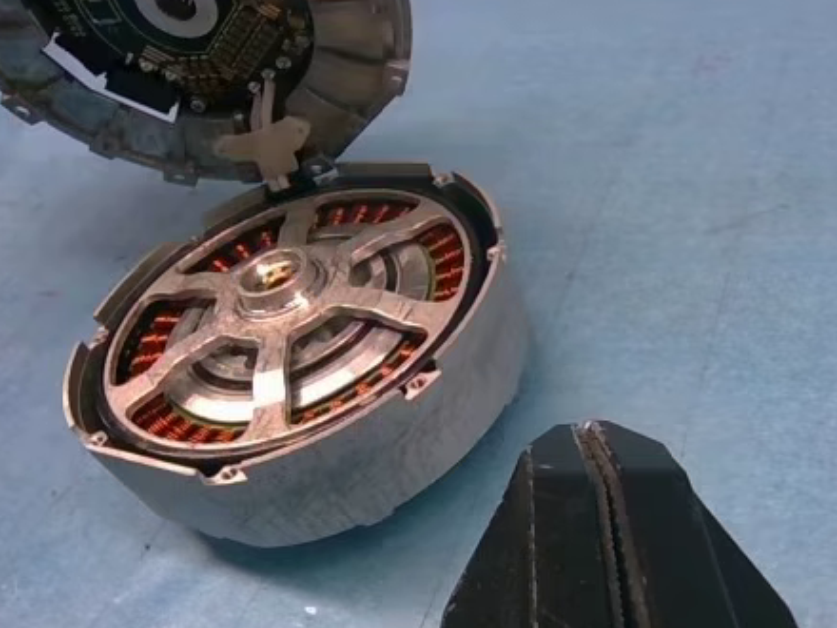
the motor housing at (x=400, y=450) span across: 3.5 inches
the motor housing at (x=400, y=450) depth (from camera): 5.3 inches
